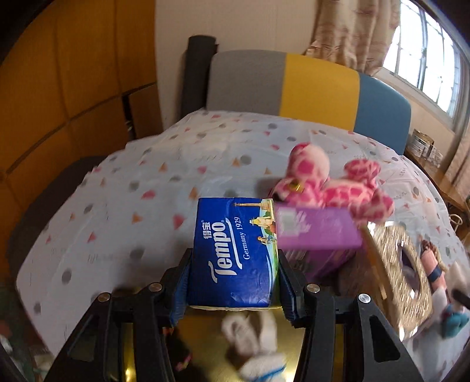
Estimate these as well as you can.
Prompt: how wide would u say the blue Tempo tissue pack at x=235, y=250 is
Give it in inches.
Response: 2.0

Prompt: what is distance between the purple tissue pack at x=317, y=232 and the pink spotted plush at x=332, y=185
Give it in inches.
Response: 5.7

